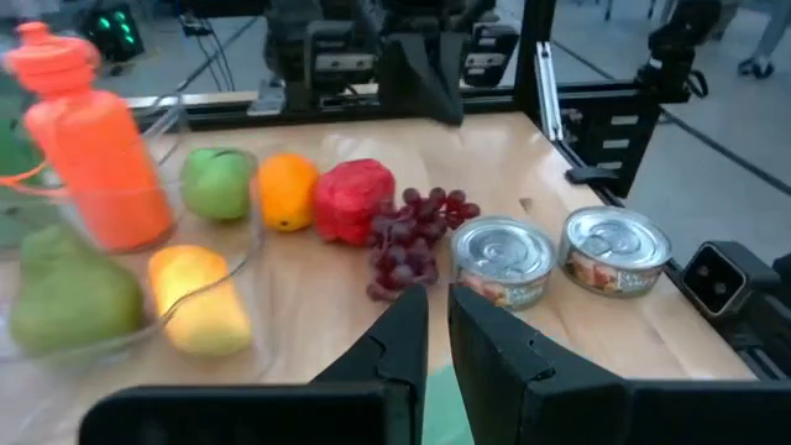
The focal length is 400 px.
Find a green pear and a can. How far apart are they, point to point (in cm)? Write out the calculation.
Green pear: at (78, 303), depth ≈ 27.1 cm
Can: at (503, 252), depth ≈ 33.4 cm
Gap in the image plane ≈ 30.8 cm
Depth gap = 33.4 − 27.1 = 6.3 cm
Straight-line distance = √(gap in the image plane² + depth gap²) = √(30.8² + 6.3²) = 31.4 cm
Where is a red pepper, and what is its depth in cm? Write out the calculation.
Position in the image: (355, 186)
Edge pixels: (325, 239), (373, 159)
Size in the image = √((373 − 325)² + (239 − 159)²) = 93 px
Actual size ≈ 9.1 cm
Distance = focal length × actual size / size in the image = 400 × 9.1 / 93 = 39.1 cm
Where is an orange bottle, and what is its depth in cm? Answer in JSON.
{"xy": [80, 125], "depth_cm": 32.4}
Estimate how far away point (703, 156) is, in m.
2.243
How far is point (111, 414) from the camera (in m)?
0.035
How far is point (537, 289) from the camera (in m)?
0.320
